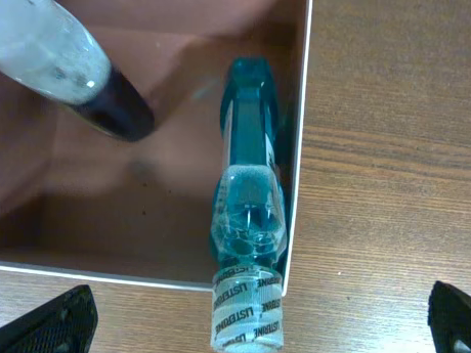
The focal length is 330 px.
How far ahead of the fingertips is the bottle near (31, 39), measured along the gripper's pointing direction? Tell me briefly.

To be level with the bottle near (31, 39), the gripper must still advance 9.7 centimetres.

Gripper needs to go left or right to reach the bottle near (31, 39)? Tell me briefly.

To center on the bottle near (31, 39), the arm must translate left.

